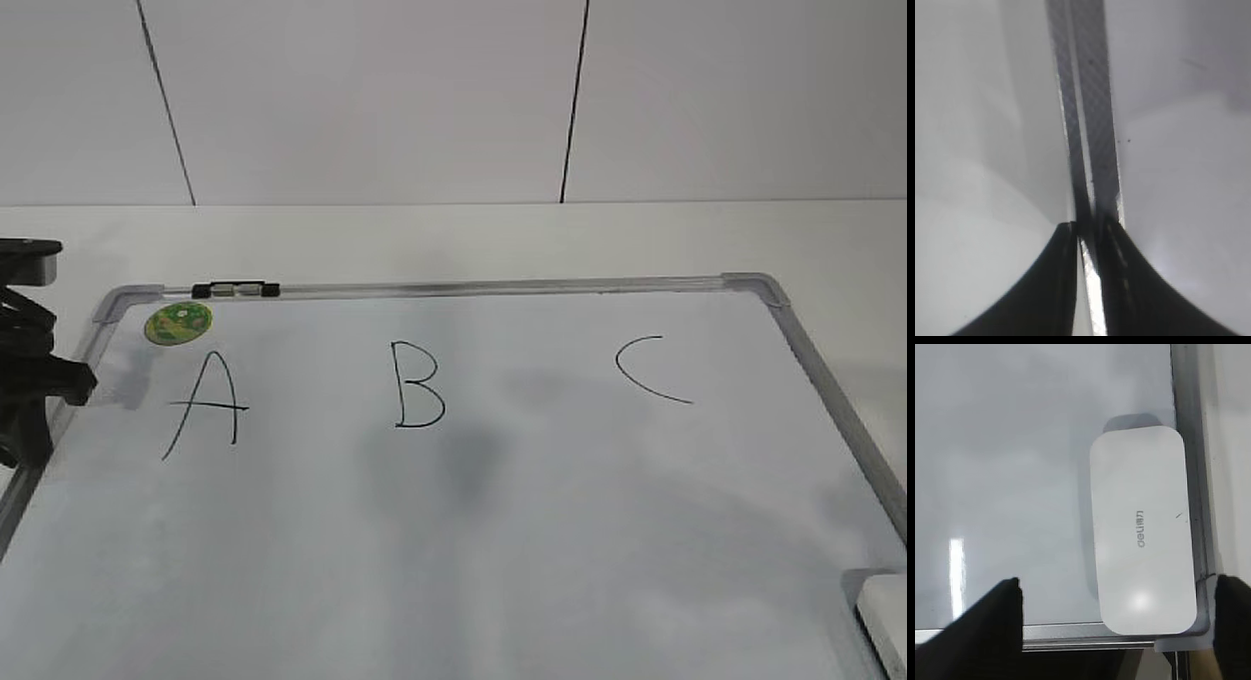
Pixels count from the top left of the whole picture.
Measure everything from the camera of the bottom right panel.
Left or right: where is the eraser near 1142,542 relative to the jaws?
Right
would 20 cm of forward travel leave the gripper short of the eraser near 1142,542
No
